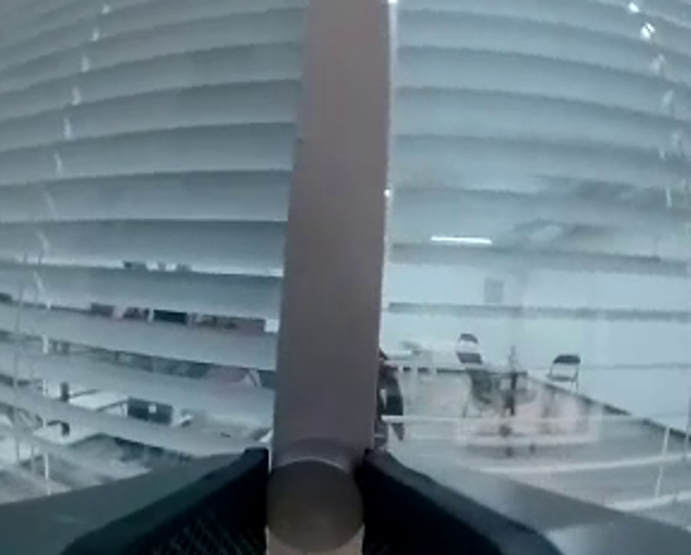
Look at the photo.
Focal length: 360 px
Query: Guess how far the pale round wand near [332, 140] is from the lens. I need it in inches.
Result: The camera is 4.8 in from the pale round wand near [332, 140].
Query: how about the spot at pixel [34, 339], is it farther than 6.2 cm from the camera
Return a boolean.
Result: true
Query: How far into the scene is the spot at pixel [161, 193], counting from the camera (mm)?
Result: Estimated at 151 mm.
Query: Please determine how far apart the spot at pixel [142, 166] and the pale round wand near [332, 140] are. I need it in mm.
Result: It's about 98 mm.
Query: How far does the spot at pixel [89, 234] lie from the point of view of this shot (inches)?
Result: Close to 6.1 in.
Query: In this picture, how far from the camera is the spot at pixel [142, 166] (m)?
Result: I'd estimate 0.154 m.
